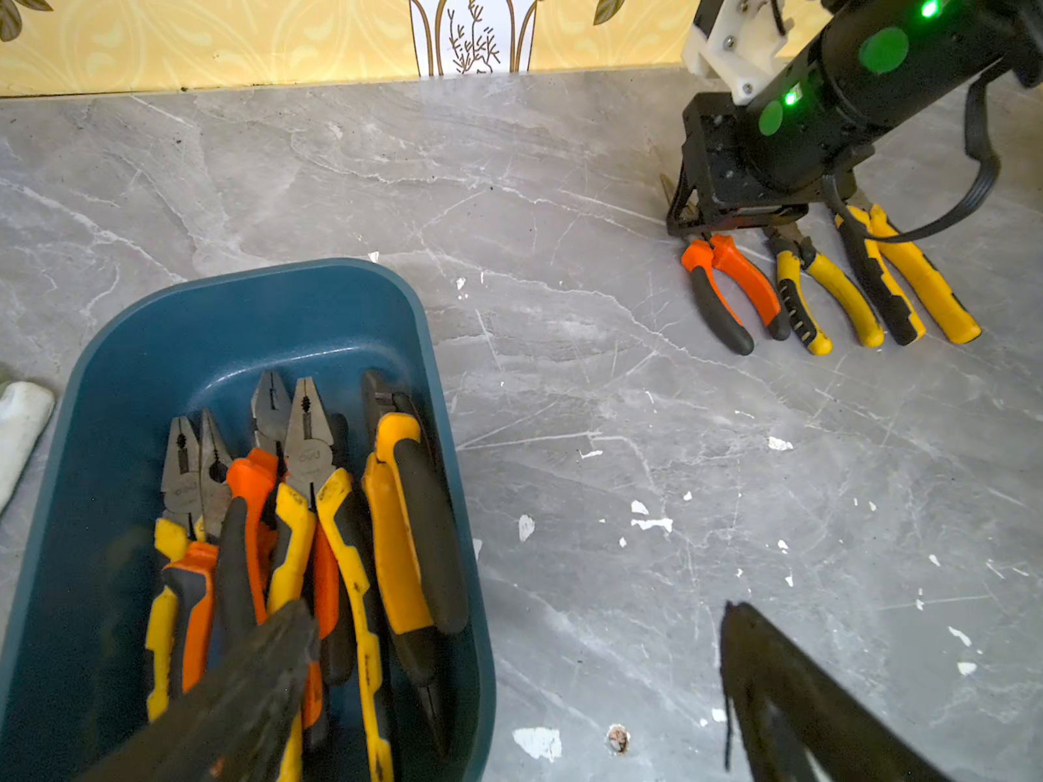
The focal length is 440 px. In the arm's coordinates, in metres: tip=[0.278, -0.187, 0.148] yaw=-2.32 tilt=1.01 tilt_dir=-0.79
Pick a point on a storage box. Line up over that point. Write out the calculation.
Storage box: at (259, 305)
Spot straight below the gripper: (496, 636)
Gap right in the image ≈ -0.136 m
Gap up in the image ≈ 0.152 m
Image right, in the arm's axes = (cos(yaw), sin(yaw)) = (cos(-2.32), sin(-2.32)) = (-0.681, -0.732)
Image up, in the arm's axes = (-sin(yaw), cos(yaw)) = (0.732, -0.681)
Move = gap right × image right + gap up × image up = -0.136 × (-0.681, -0.732) + 0.152 × (0.732, -0.681) = (0.204, -0.004) m
Goal = tip + move = (0.278, -0.187) + (0.204, -0.004) = (0.482, -0.191) m
Distance to move = √(0.204² + (-0.004)²) = 0.204 m
Lined up to begin with (within 0.02 m)? 0.204 ≥ 0.02, so no
